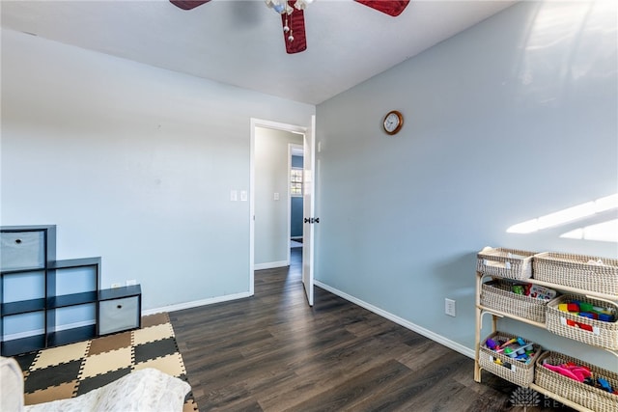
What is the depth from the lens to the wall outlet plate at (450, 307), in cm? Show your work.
Opposite edges: (450, 298), (450, 316)
Actual size parallel to the image plane ≈ 14.3 cm
Size in the image = 316 - 298 = 18 px
Focal length ≈ 270 px
Depth = focal length × actual size / size in the image = 270 × 14.3 / 18 = 214.5 cm
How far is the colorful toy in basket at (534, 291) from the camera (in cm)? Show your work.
Opposite edges: (511, 286), (556, 296)
Actual size parallel to the image plane ≈ 27.8 cm
Size in the image = √((556 - 511)² + (296 - 286)²) = 46 px
Depth = focal length × actual size / size in the image = 270 × 27.8 / 46 = 163.2 cm
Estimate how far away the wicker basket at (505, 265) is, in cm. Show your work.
Opposite edges: (476, 259), (532, 266)
Actual size parallel to the image plane ≈ 34.7 cm
Size in the image = √((532 - 476)² + (266 - 259)²) = 56 px
Depth = focal length × actual size / size in the image = 270 × 34.7 / 56 = 167.3 cm
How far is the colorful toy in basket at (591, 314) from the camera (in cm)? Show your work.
Opposite edges: (557, 307), (617, 320)
Actual size parallel to the image plane ≈ 33.8 cm
Size in the image = √((617 - 557)² + (320 - 307)²) = 61 px
Depth = focal length × actual size / size in the image = 270 × 33.8 / 61 = 149.6 cm
